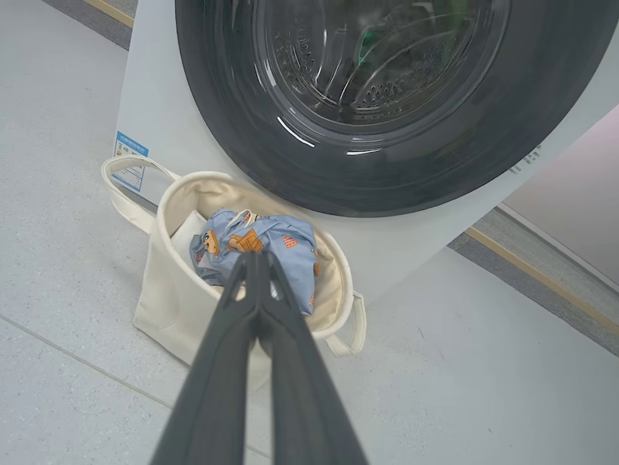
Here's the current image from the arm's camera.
closer to camera (the perforated drum located at (372, 77) vs the spot at pixel (610, 266))	the perforated drum located at (372, 77)
distance from the spot at pixel (156, 57) to the perforated drum located at (372, 77)	332 millimeters
range the spot at pixel (447, 350) to the spot at pixel (383, 251)	485 millimeters
the spot at pixel (447, 350) observed depth	920 millimeters
range to the spot at pixel (30, 95)	730 millimeters
viewer distance to the spot at pixel (383, 251)	607 millimeters
which nearer the spot at pixel (156, 57) vs the spot at pixel (55, 441)	the spot at pixel (55, 441)
lens-to-spot at pixel (452, 171) distance	456 millimeters
